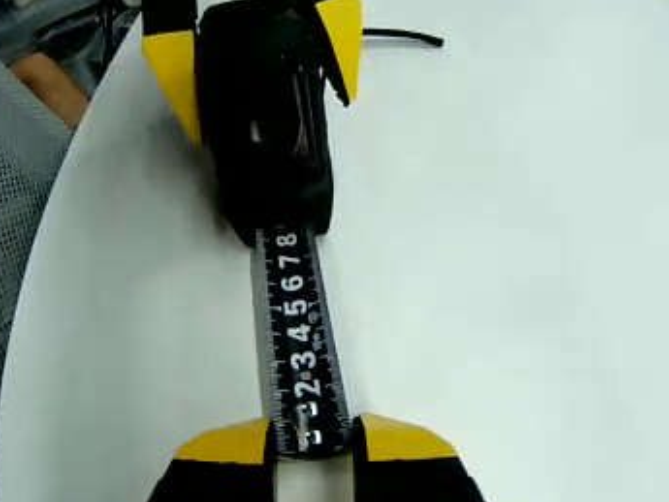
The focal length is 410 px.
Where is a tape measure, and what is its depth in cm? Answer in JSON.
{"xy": [309, 411], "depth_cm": 11.2}
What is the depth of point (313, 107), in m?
0.140
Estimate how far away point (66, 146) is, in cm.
24.6
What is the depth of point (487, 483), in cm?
10.6
